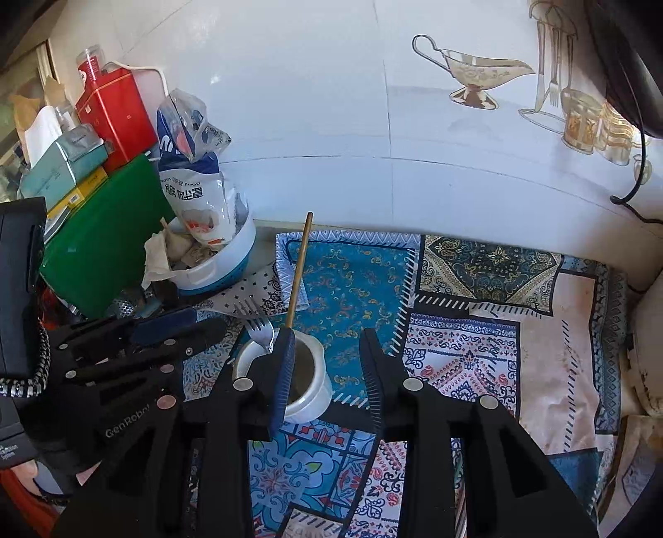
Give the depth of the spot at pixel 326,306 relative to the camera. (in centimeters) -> ~36.9 cm
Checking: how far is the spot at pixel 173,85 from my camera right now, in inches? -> ~10.6 in
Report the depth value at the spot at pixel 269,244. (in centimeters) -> ~46.2 cm
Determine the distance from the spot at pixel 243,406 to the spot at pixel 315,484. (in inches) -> ~9.4 in
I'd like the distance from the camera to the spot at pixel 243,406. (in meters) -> ~0.072 m
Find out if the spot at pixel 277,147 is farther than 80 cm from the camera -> no
